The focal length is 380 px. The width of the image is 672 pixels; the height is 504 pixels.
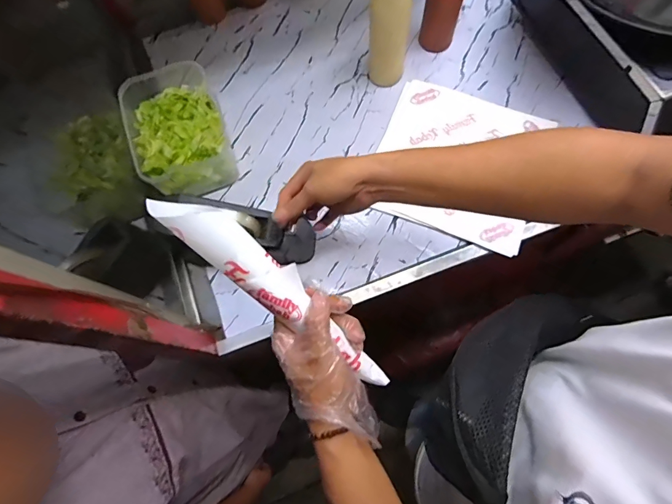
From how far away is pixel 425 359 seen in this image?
3.295 feet

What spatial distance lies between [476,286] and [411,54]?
0.542 metres

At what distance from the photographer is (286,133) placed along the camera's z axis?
25.39 inches

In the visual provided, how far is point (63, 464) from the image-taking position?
0.404 meters

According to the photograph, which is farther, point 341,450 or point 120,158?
point 120,158

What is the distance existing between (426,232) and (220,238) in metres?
0.342

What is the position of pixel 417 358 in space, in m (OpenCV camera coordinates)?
(0.219, 0.285, 1.008)

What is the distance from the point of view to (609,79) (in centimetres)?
56.6

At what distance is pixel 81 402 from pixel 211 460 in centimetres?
23.1

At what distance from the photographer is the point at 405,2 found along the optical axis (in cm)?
51.8

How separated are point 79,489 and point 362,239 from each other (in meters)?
0.452

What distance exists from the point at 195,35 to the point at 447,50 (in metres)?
0.473

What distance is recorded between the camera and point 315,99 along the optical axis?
0.663m

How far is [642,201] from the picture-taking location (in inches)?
12.94

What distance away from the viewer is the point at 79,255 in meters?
0.466

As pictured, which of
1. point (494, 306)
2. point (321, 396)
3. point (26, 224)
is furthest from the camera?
point (494, 306)

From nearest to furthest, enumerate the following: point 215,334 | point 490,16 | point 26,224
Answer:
point 215,334
point 26,224
point 490,16

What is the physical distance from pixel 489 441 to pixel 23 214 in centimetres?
73.9

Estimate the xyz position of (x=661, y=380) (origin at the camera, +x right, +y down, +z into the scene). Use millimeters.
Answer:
(216, 86, 251)

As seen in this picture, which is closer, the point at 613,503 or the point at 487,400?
the point at 613,503

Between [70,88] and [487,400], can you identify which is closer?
[487,400]

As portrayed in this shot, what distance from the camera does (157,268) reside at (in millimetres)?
578

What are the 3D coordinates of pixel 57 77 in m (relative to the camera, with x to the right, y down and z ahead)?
(-0.530, -0.333, 0.718)
